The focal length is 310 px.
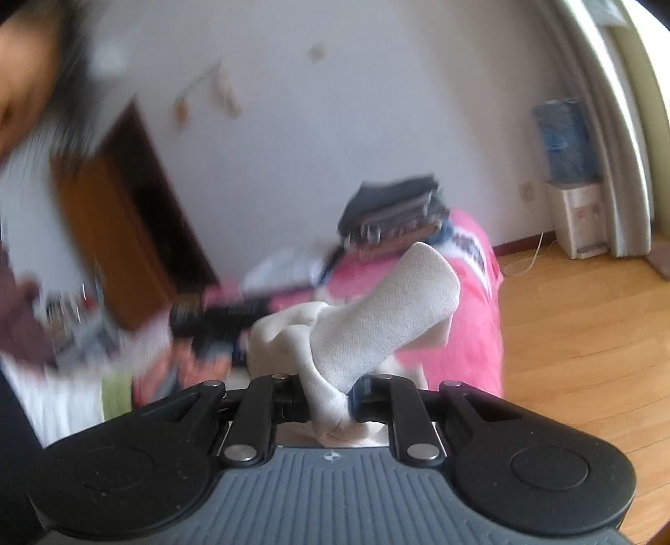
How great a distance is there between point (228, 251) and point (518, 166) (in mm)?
1958

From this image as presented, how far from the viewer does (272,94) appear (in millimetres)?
1539

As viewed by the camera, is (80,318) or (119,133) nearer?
(80,318)

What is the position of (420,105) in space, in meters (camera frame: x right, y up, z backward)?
(0.444, 0.920, -1.340)

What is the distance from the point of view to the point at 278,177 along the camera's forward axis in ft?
5.876

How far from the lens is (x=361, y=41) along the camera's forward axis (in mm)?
1250

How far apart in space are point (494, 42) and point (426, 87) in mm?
456

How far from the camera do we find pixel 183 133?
183.5 cm

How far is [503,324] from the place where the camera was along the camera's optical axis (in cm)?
109.5

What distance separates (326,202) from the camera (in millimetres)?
1781

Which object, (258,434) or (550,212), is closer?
(258,434)

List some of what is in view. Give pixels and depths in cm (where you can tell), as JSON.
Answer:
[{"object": "brown door", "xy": [112, 234], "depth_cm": 216.3}, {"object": "water dispenser", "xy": [574, 180]}]

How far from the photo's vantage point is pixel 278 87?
4.955 feet

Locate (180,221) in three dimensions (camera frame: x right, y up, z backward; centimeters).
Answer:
(-119.9, 52.7, -224.9)

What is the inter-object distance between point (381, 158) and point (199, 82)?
1.313m

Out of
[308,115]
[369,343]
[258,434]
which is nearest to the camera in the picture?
[258,434]

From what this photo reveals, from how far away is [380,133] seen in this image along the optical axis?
1486mm

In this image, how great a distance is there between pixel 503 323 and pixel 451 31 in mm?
1400
